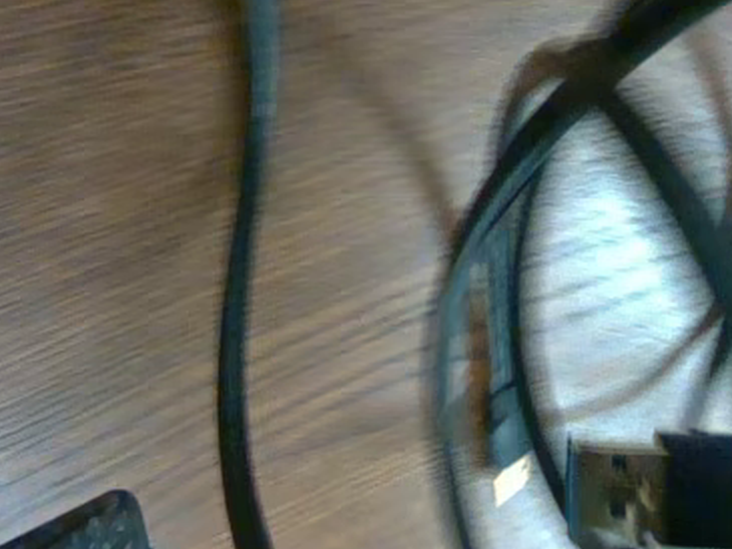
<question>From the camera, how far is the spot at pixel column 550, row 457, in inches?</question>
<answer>roughly 8.2 inches</answer>
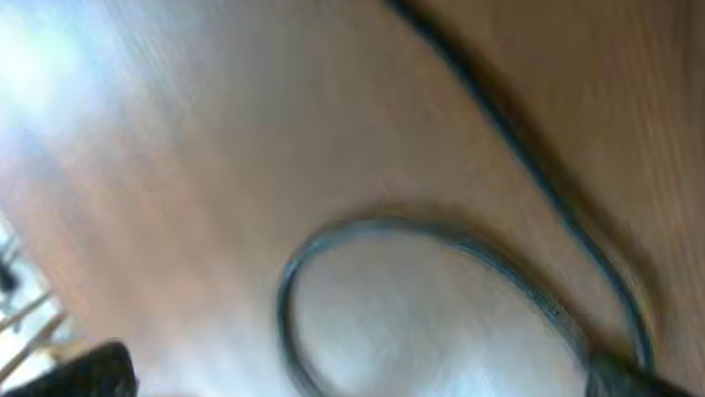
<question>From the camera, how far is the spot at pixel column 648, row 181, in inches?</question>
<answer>roughly 6.1 inches</answer>
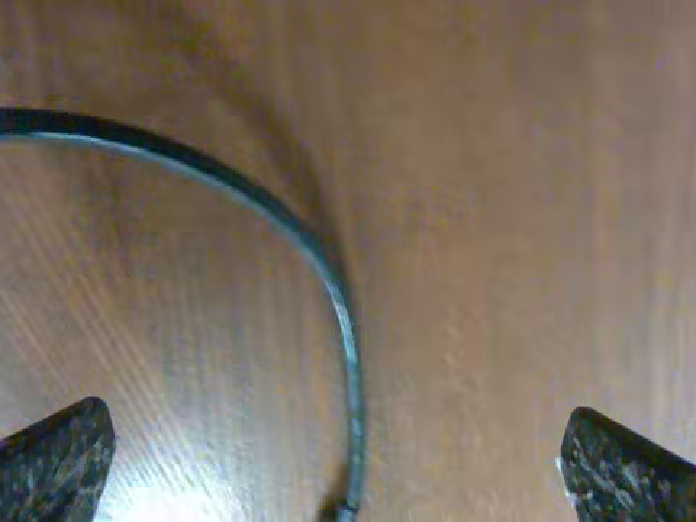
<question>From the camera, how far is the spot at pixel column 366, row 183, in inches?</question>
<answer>roughly 5.1 inches</answer>
